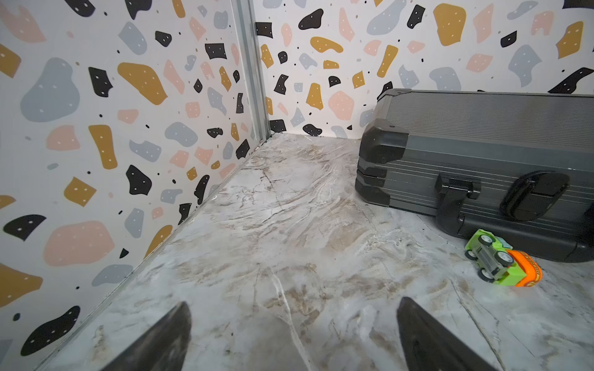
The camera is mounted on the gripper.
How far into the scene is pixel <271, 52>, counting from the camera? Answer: 458 millimetres.
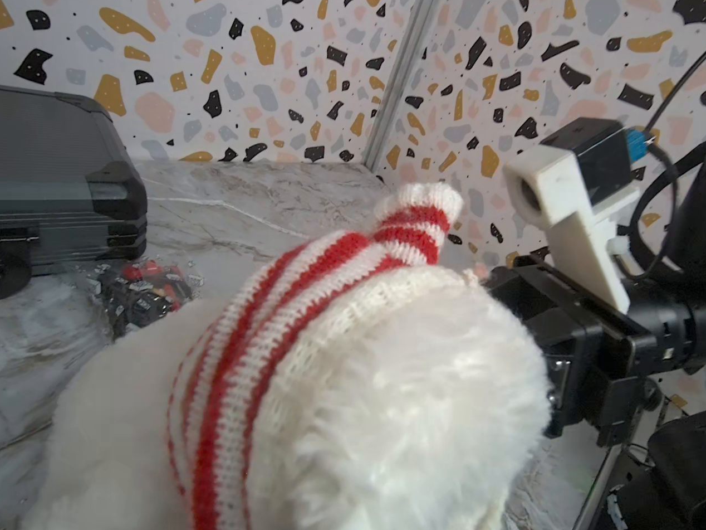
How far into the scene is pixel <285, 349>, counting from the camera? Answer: 80 millimetres.
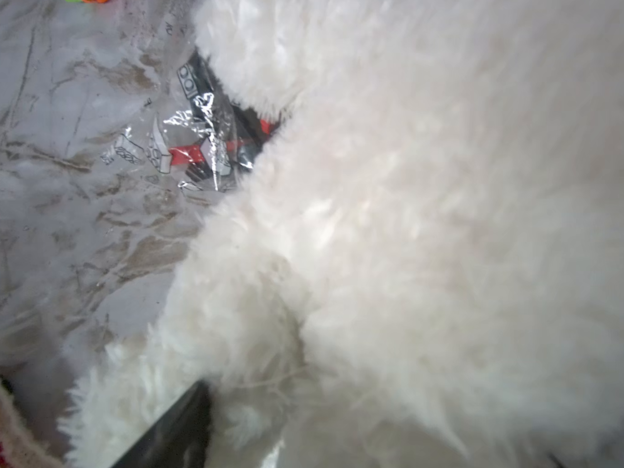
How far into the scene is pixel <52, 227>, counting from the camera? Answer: 200 millimetres.
